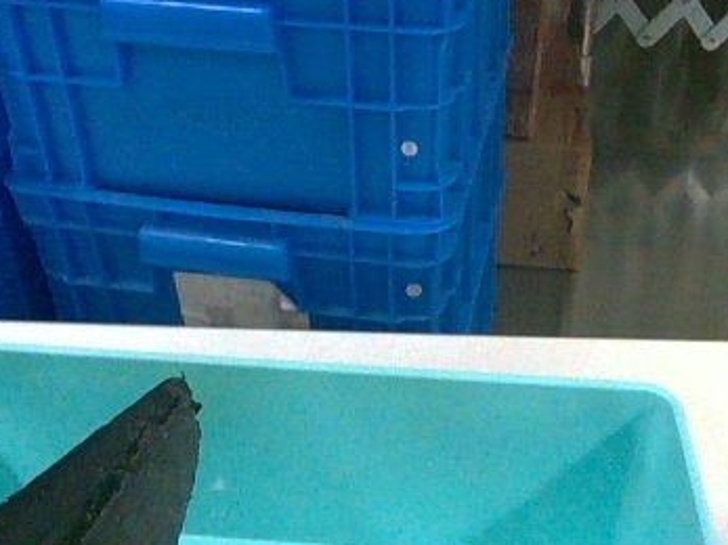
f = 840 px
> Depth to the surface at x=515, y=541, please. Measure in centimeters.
37.5 centimeters
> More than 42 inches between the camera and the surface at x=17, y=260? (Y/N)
N
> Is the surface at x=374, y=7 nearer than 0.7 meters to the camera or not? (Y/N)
Y
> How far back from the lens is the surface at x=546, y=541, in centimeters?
37.1 centimeters
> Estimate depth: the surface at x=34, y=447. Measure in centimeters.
38.7 centimeters
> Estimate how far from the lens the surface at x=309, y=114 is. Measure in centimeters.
51.7 centimeters
